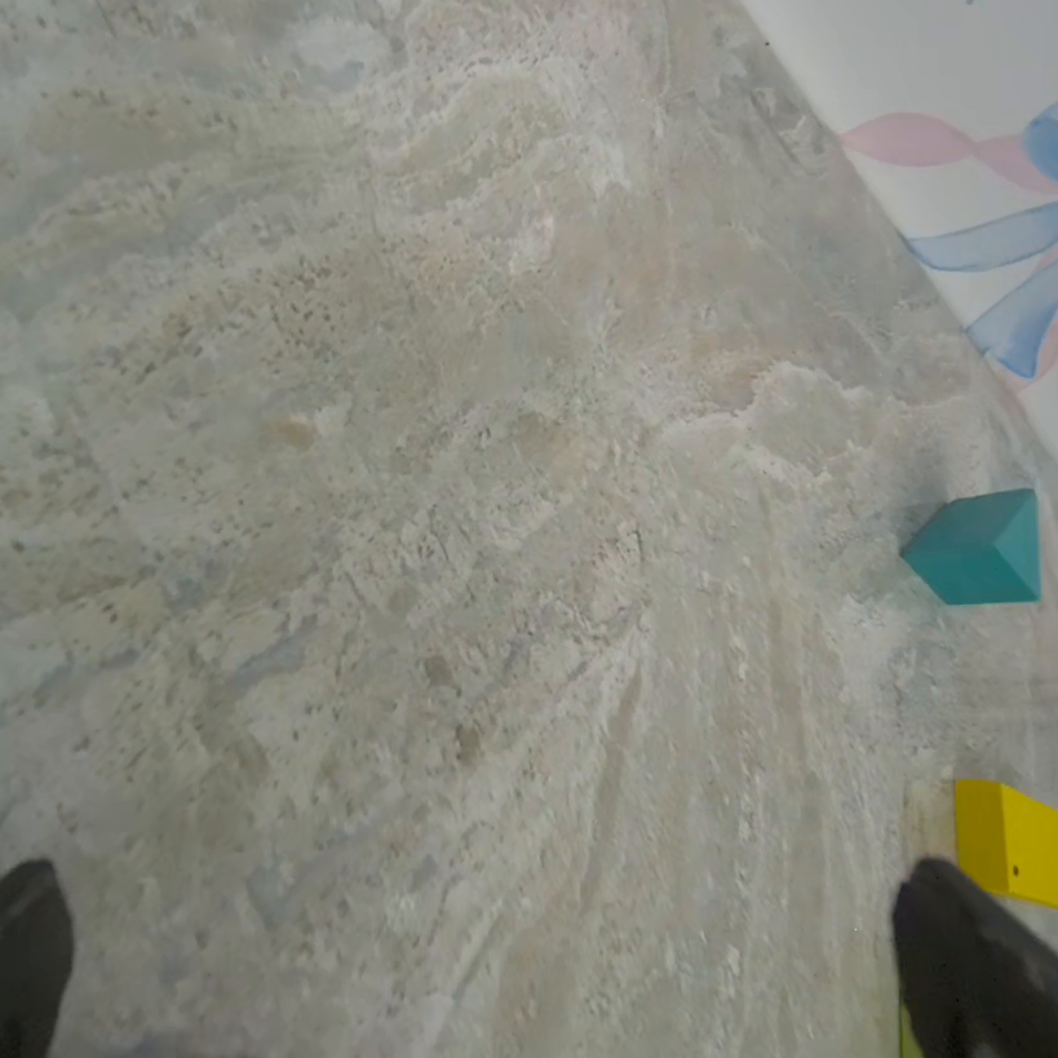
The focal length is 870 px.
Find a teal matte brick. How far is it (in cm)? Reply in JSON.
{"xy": [975, 552], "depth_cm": 28.5}
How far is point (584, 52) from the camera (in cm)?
22.5
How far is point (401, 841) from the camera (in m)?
0.140
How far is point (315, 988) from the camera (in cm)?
12.5
